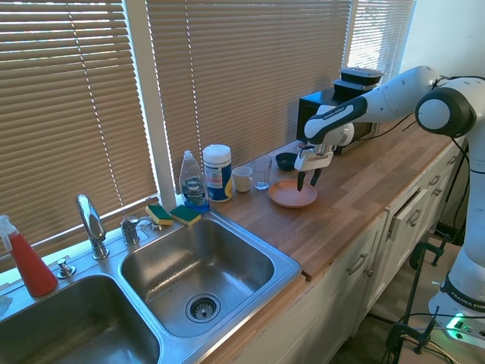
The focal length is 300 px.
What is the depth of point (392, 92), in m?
0.802
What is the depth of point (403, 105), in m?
0.793
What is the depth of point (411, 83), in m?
0.759
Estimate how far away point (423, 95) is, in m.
0.752
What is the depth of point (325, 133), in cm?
97.9
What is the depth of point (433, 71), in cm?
74.3
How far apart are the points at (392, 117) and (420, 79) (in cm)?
12.9
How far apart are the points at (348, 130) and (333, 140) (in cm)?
6.4
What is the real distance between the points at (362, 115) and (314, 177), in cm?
43.4
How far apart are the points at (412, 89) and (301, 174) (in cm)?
51.2
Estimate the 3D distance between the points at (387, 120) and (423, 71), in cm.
16.2
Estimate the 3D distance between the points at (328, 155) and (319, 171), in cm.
7.1
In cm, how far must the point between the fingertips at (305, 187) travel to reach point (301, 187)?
5.2
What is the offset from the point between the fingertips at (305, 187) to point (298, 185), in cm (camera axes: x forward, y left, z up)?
-3.6, 3.8, 1.0
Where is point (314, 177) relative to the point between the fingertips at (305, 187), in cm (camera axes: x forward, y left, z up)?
0.9, -3.7, 4.4
